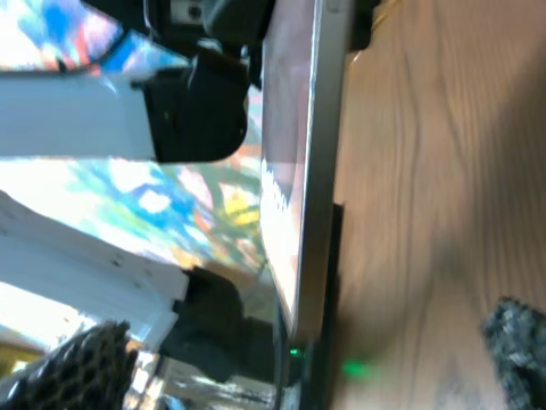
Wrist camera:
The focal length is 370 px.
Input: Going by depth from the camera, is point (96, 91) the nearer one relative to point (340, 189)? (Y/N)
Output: Y
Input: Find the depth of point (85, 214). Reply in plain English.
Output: Estimated at 155.3 cm.
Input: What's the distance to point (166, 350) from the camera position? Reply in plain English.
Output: Point (166, 350) sits about 34.1 cm away.
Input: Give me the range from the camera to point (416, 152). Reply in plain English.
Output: It's roughly 37.2 cm from the lens.
